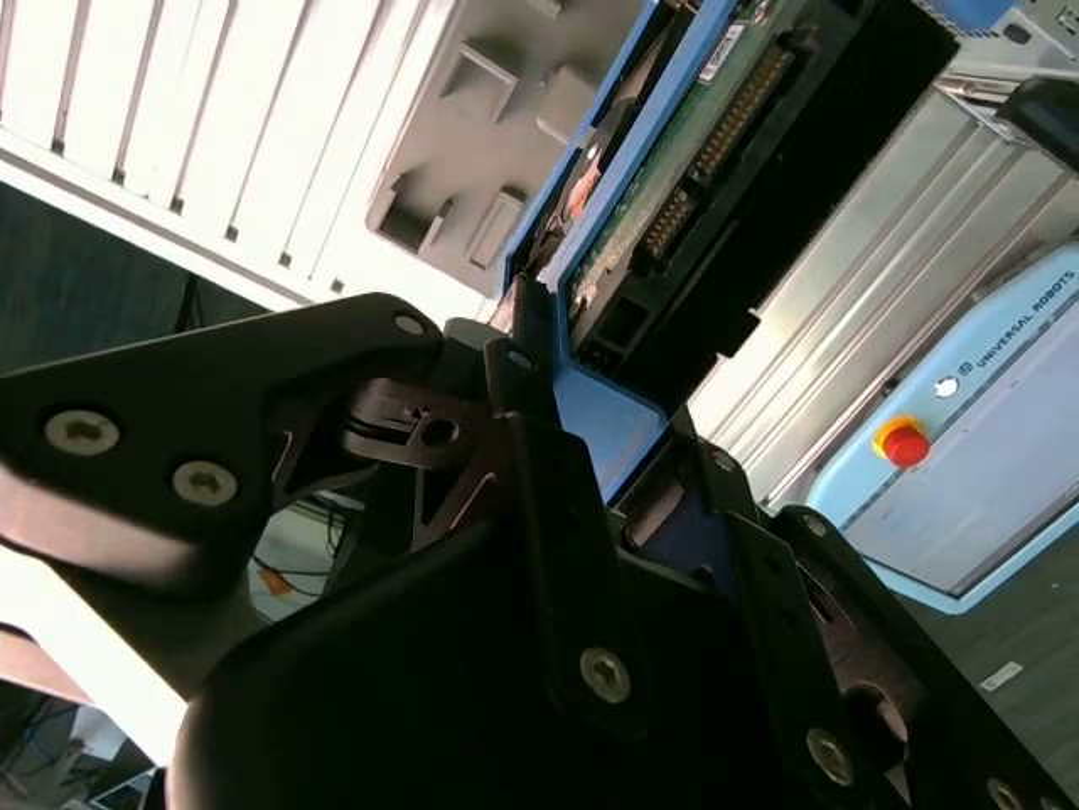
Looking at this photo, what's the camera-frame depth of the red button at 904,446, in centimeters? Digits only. 47.7
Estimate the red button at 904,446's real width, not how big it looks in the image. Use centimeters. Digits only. 2.9
